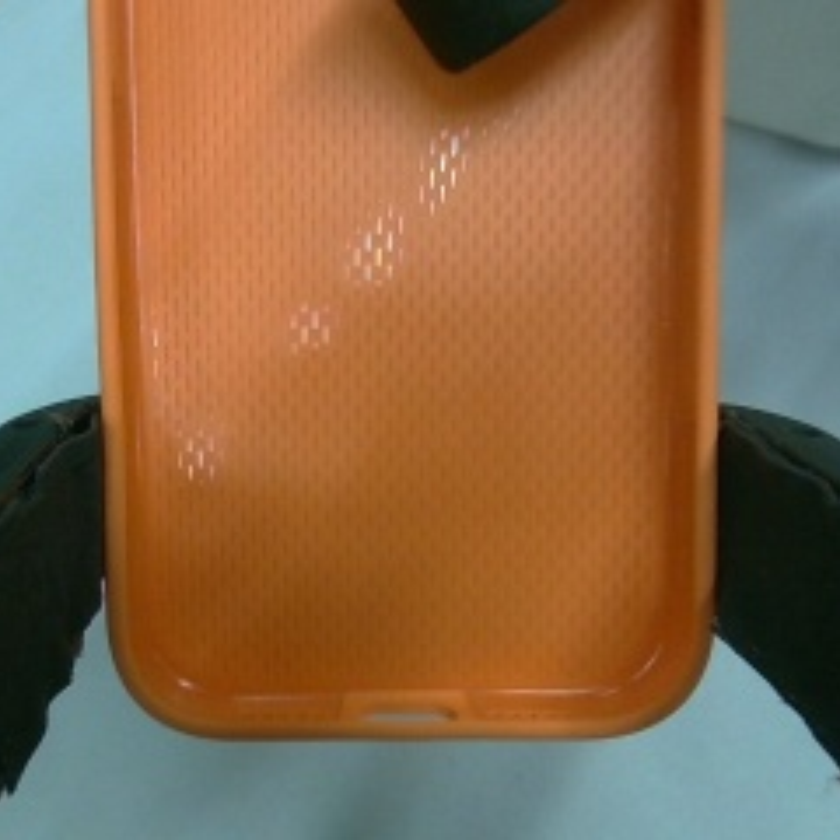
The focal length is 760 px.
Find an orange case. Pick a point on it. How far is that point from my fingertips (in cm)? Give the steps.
Where the fingertips would meet: at (400, 433), depth ≈ 11.2 cm
Orange case: at (407, 243), depth ≈ 9.4 cm
Forward = object depth − fingertip depth = 9.4 − 11.2 = -1.8 cm
Right of the fingertips ≈ -0.1 cm
Down from the fingertips ≈ -2.4 cm
Total distance = √(forward² + right² + down²) = √((-1.8)² + (-0.1)² + (-2.4)²) = 3.0 cm
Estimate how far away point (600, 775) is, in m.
0.173
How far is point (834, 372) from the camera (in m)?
0.209
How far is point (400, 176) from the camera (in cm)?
9.4
